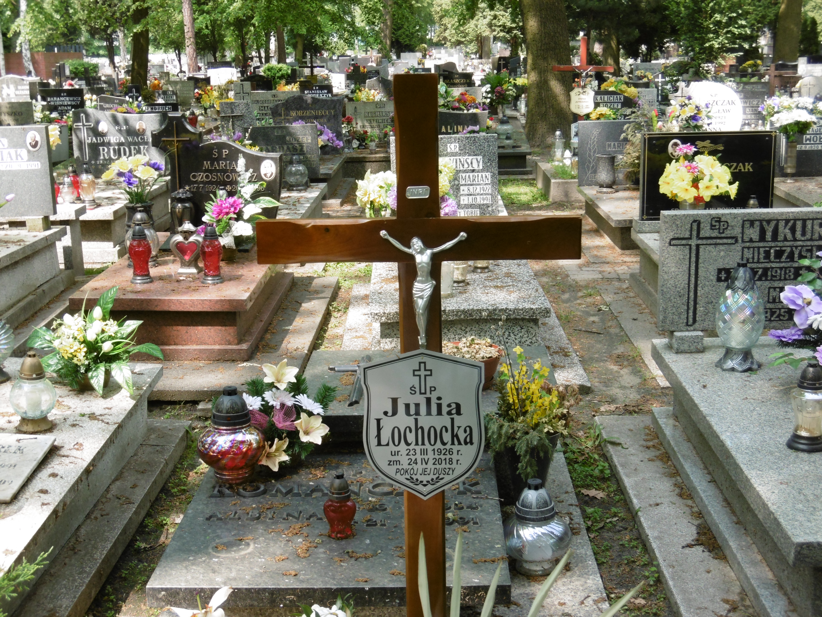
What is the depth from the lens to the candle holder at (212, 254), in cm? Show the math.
Edges: (210, 224), (212, 284)
True span parallel to the image plane ≈ 28.7 cm
Apparent span = √((212 - 210)² + (284 - 224)²) = 60 px
Focal length ≈ 1210 px
Distance from the camera = focal length × true span / apparent span = 1210 × 28.7 / 60 = 578.8 cm
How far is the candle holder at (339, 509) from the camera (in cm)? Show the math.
Edges: (339, 472), (339, 539)
True span parallel to the image plane ≈ 16.5 cm
Apparent span = 539 - 472 = 67 px
Distance from the camera = focal length × true span / apparent span = 1210 × 16.5 / 67 = 298.0 cm
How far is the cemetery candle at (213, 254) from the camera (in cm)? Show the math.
Edges: (210, 224), (212, 284)
True span parallel to the image plane ≈ 28.7 cm
Apparent span = √((212 - 210)² + (284 - 224)²) = 60 px
Distance from the camera = focal length × true span / apparent span = 1210 × 28.7 / 60 = 578.8 cm
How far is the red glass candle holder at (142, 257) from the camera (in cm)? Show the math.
Edges: (139, 224), (141, 283)
True span parallel to the image plane ≈ 28.8 cm
Apparent span = √((141 - 139)² + (283 - 224)²) = 59 px
Distance from the camera = focal length × true span / apparent span = 1210 × 28.8 / 59 = 590.6 cm
